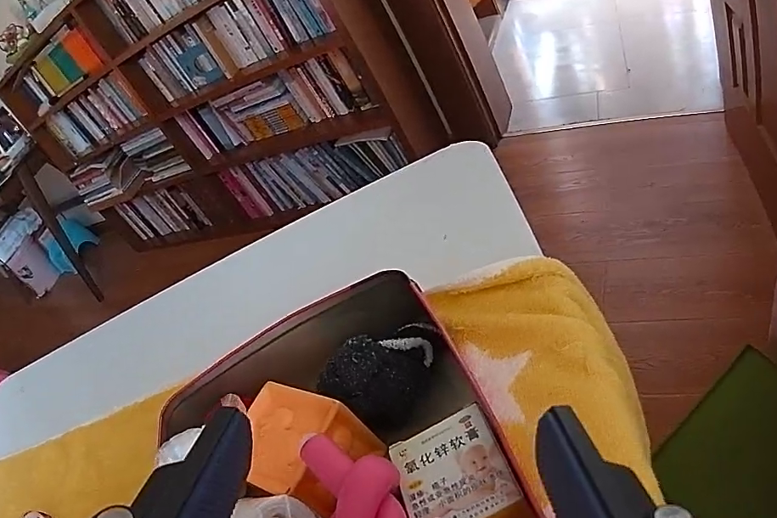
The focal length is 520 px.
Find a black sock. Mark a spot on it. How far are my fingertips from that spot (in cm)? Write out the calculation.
Where the fingertips would meet: pixel (395, 422), depth ≈ 12.9 cm
Black sock: pixel (377, 374), depth ≈ 25.4 cm
Ahead = object depth − fingertip depth = 25.4 − 12.9 = 12.5 cm
Right of the fingertips ≈ -0.8 cm
Down from the fingertips ≈ 1.1 cm
Distance = √(ahead² + right² + down²) = √(12.5² + (-0.8)² + 1.1²) = 12.6 cm
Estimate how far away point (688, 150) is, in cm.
125.0
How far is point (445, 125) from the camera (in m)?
1.567
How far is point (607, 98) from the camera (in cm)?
157.3
